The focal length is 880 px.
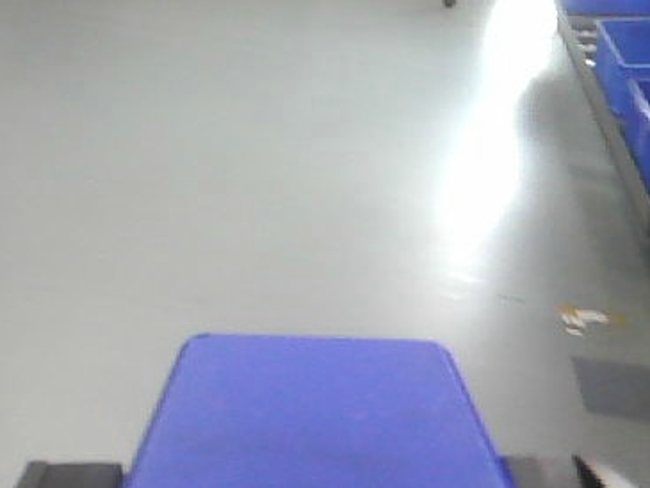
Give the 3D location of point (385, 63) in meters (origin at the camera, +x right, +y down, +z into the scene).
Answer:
(0.228, -0.681, 3.349)

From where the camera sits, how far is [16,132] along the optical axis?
232.1cm

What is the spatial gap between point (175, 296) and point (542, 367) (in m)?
0.775

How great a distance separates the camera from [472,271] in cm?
213.0

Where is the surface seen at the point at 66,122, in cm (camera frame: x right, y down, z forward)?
(-70.6, -33.4, 241.7)

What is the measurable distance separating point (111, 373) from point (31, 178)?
0.738 meters

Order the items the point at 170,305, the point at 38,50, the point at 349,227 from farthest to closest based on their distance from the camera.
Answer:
the point at 38,50 → the point at 349,227 → the point at 170,305

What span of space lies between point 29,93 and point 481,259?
136.7cm

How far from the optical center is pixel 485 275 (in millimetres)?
2120

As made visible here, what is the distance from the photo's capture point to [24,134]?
7.598ft

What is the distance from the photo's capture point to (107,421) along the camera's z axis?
4.904 feet

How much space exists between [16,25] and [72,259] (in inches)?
55.48

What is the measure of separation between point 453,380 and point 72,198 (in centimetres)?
209.5

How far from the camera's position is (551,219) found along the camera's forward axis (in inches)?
93.84

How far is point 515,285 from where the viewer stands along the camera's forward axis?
2.090m

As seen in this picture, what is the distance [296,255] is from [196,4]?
1736mm

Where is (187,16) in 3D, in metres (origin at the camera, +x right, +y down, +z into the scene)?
(-0.504, -0.835, 3.268)

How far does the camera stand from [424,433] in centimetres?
9.7

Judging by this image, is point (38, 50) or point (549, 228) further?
point (38, 50)

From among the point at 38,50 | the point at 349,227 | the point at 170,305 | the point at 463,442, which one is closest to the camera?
the point at 463,442

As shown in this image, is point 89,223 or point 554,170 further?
point 554,170

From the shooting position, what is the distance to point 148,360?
5.364 ft

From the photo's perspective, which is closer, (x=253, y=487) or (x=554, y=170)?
(x=253, y=487)
